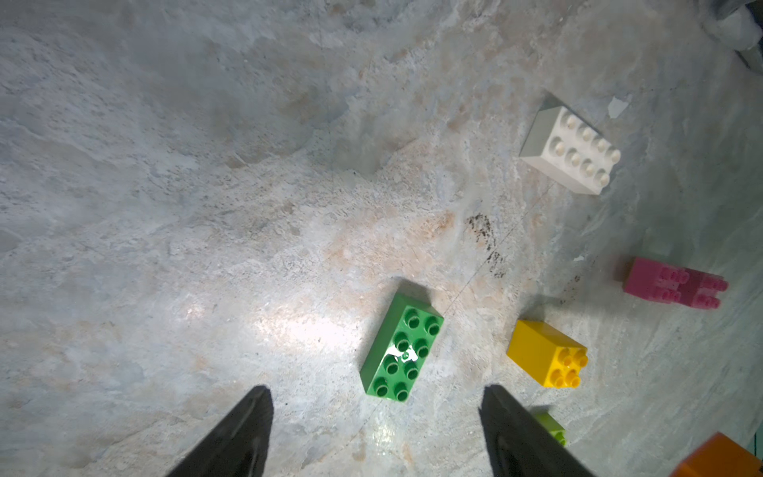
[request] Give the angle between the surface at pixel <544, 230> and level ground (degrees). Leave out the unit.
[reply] 0
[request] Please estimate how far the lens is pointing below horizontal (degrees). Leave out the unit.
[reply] 69
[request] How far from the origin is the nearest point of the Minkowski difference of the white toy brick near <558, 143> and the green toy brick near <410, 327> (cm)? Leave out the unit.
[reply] 11.3
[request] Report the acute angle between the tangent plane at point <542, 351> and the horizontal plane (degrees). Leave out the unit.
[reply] 90
